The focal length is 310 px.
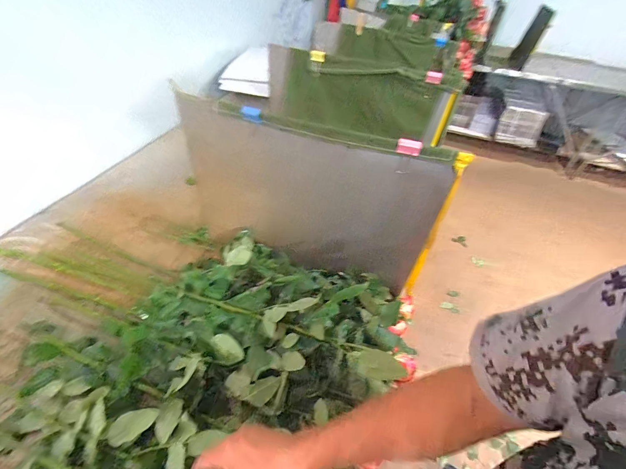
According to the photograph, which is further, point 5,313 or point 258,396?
point 5,313

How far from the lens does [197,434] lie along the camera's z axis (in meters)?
0.472

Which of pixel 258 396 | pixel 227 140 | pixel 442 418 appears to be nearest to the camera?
pixel 442 418

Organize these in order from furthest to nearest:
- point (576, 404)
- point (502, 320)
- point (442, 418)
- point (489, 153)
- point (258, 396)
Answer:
1. point (489, 153)
2. point (258, 396)
3. point (442, 418)
4. point (502, 320)
5. point (576, 404)

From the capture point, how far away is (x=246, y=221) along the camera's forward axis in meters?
0.722

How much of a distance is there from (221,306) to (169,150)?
643mm

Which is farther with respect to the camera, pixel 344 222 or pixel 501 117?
pixel 501 117

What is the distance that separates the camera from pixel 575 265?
2.276 metres

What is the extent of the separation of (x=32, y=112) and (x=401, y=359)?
1.942m

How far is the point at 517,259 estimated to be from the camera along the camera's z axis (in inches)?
91.08

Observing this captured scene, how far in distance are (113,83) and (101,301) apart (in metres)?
1.530

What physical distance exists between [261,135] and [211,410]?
477mm

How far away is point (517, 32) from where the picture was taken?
1989 millimetres

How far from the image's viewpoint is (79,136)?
164.8 cm

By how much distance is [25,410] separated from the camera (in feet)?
1.680

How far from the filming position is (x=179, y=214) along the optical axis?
0.954 metres

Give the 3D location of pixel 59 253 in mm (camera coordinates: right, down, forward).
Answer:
(-603, 46, 741)

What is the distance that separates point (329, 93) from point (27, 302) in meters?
0.865

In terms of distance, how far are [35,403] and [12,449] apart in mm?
65

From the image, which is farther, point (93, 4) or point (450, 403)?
point (93, 4)

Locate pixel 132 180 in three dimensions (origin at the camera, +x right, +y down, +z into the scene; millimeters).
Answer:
(-592, -178, 1022)

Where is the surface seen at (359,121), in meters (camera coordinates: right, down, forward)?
(0.142, -0.348, 0.958)

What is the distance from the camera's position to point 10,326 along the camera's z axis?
2.023ft
